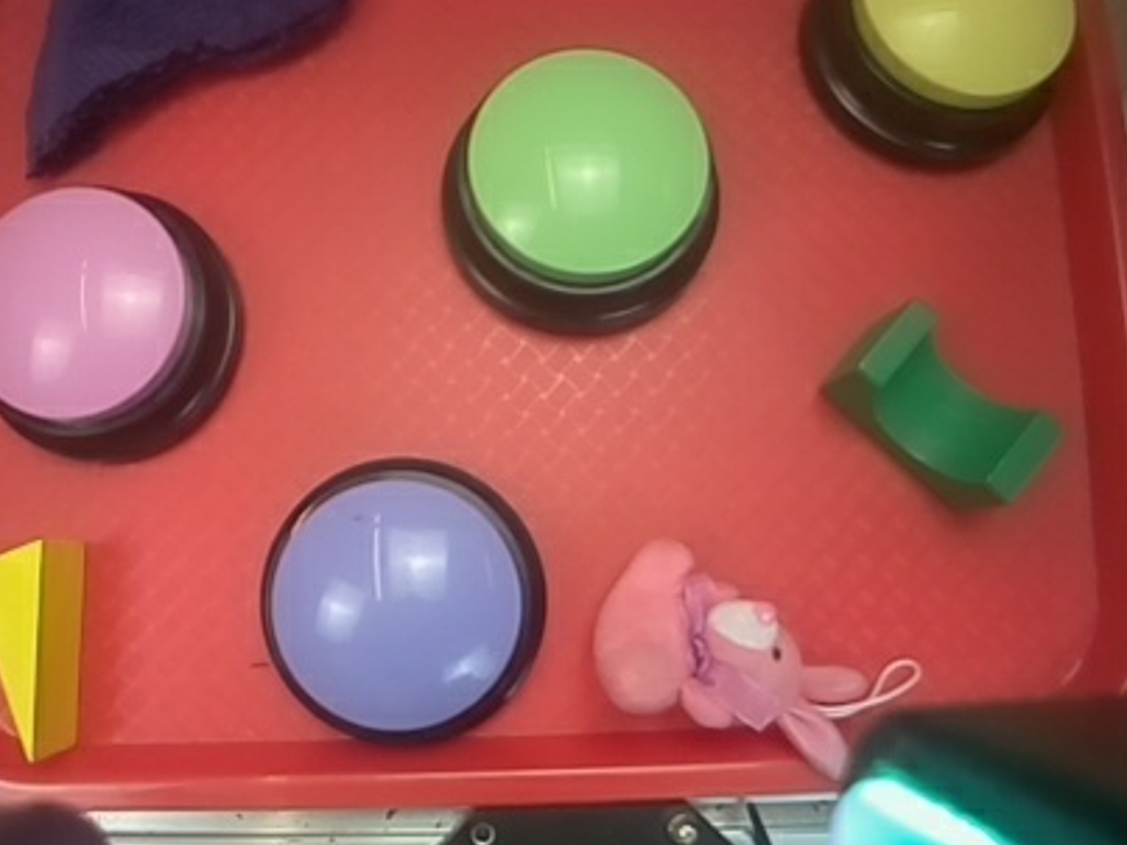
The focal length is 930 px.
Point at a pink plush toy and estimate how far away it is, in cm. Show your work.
Pixel: (678, 642)
Opposite edges: (604, 602), (833, 718)
Size in the image = √((833 − 604)² + (718 − 602)²) = 257 px
Real size ≈ 7.7 cm
Distance from the camera = focal length × real size ÷ size in the image = 930 × 7.7 ÷ 257 = 27.9 cm
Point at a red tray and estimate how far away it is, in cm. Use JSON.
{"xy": [689, 426], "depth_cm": 29.5}
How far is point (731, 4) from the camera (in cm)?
30.5
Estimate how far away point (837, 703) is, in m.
0.278
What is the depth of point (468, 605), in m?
0.258
